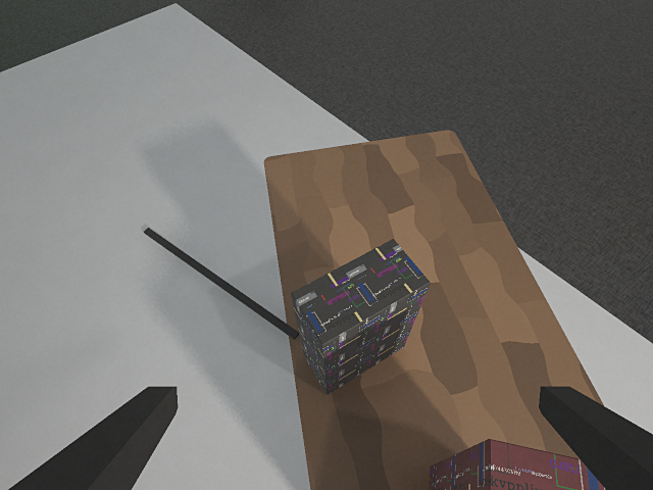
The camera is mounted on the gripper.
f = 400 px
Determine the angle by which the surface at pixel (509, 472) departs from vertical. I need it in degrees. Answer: About 90°.
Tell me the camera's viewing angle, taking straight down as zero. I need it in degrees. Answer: About 34°.
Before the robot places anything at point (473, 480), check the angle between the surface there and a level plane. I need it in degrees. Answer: About 90°.
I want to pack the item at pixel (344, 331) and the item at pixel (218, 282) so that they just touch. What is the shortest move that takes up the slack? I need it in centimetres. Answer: About 2.2 cm.
